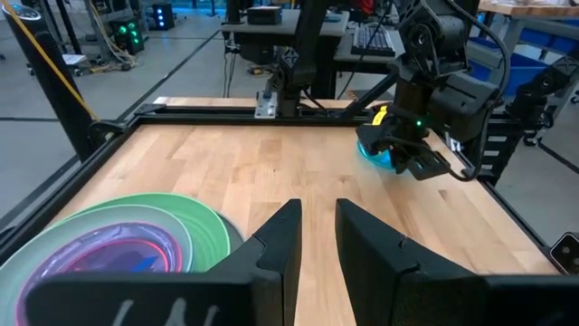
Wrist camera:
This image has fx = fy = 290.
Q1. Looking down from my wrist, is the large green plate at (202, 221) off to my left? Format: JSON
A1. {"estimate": true}

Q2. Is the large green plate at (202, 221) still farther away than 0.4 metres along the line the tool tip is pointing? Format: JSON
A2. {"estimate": false}

